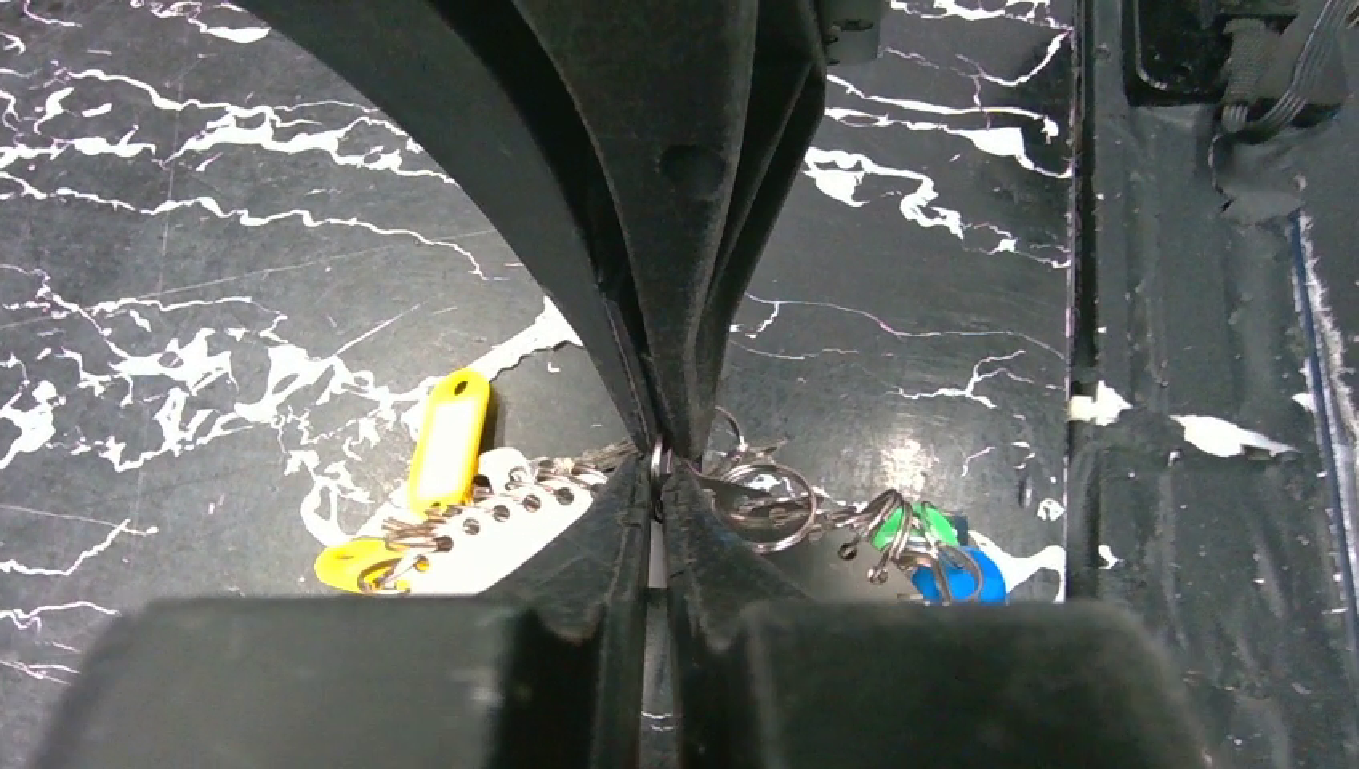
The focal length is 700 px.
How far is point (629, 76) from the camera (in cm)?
6.8
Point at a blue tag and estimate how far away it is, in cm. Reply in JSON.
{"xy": [922, 577], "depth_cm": 15.9}
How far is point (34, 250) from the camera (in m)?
0.250
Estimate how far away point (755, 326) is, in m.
0.222
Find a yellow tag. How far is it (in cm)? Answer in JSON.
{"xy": [460, 399], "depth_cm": 20.4}
